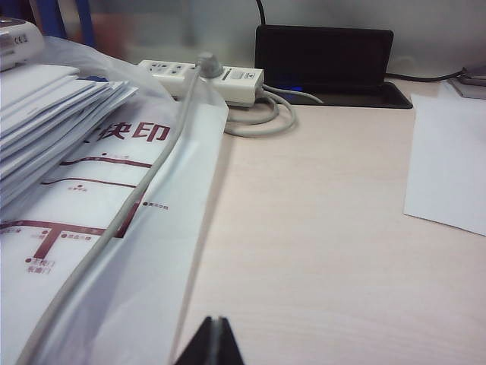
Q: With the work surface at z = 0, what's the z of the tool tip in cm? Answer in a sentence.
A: To bring its tips level with the work surface, the hand must descend 12.9 cm.
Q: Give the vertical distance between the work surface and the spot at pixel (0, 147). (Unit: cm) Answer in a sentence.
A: Relative to the work surface, the height of the spot at pixel (0, 147) is 7.6 cm.
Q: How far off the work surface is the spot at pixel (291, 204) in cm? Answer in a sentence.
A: The spot at pixel (291, 204) is 0.0 cm above the work surface.
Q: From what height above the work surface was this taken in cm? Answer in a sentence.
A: The camera is 21.6 cm above the work surface.
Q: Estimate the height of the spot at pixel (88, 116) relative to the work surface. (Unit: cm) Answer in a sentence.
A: The spot at pixel (88, 116) is 5.7 cm above the work surface.
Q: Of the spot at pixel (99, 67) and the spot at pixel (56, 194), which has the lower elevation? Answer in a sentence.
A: Of the spot at pixel (99, 67) and the spot at pixel (56, 194), the spot at pixel (56, 194) is lower.
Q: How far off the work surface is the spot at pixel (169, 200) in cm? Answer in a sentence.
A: Measured up from the work surface, the spot at pixel (169, 200) is at 2.3 cm.
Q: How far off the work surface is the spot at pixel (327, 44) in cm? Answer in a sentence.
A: Relative to the work surface, the height of the spot at pixel (327, 44) is 6.2 cm.
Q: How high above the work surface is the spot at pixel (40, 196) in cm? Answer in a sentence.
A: The spot at pixel (40, 196) is 3.1 cm above the work surface.
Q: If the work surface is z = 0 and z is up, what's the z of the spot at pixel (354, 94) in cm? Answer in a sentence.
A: Measured up from the work surface, the spot at pixel (354, 94) is at 0.0 cm.
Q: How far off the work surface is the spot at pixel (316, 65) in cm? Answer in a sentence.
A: The spot at pixel (316, 65) is 2.8 cm above the work surface.
